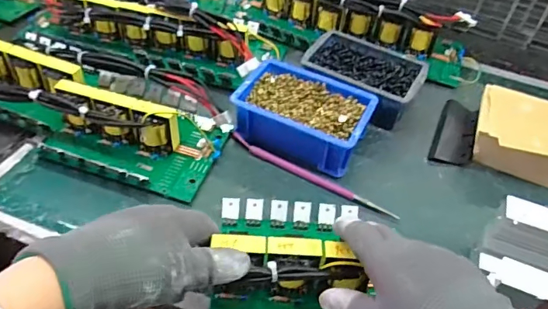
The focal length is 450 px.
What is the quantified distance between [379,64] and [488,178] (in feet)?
0.637

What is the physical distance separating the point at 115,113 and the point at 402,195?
321 millimetres

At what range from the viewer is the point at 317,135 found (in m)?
0.469

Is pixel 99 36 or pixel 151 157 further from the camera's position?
pixel 99 36

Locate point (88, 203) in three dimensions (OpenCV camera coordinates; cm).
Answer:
(-18.6, 4.9, 44.9)

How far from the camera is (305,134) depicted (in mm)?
477

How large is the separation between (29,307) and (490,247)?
0.370 meters

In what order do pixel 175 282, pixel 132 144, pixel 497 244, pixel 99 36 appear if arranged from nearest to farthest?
pixel 175 282 → pixel 497 244 → pixel 132 144 → pixel 99 36

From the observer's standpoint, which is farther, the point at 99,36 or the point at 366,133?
the point at 99,36

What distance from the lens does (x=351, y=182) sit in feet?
1.648

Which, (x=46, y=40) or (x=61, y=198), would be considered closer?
(x=61, y=198)

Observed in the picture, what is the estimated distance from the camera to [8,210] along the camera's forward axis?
1.434ft

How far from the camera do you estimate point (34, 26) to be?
2.078 feet

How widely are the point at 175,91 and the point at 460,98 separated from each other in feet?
1.260

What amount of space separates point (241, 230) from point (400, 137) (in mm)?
235

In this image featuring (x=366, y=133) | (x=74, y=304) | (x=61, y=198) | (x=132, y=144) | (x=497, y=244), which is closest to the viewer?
(x=74, y=304)

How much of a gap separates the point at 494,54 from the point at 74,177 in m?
0.648

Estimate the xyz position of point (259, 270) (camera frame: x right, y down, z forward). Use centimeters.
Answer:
(-1.1, 9.0, 34.7)

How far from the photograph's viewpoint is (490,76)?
0.626 meters

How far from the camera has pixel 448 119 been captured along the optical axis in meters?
0.578

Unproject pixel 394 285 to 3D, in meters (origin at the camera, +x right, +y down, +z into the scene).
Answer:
(0.077, 0.083, 0.286)

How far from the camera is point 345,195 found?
47.9cm

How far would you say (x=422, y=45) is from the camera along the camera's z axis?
0.647m
